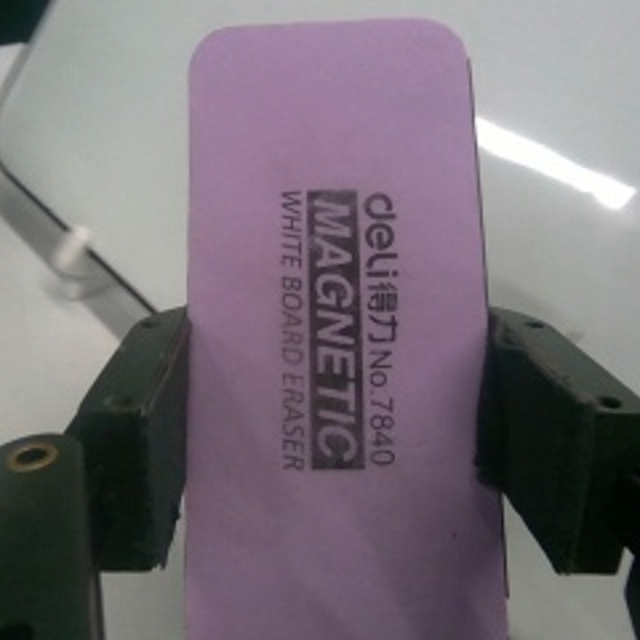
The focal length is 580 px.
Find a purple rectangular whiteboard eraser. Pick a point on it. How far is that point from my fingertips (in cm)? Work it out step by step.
Where the fingertips would meet: pixel (330, 353), depth ≈ 11.2 cm
Purple rectangular whiteboard eraser: pixel (345, 550), depth ≈ 8.7 cm
Forward = object depth - fingertip depth = 8.7 - 11.2 = -2.5 cm
Right of the fingertips ≈ 0.0 cm
Down from the fingertips ≈ 2.8 cm
Distance = sqrt(forward^2 + right^2 + down^2) = sqrt((-2.5)^2 + 0.0^2 + 2.8^2) = 3.8 cm
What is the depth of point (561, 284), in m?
0.163
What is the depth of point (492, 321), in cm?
9.4
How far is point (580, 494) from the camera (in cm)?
6.8
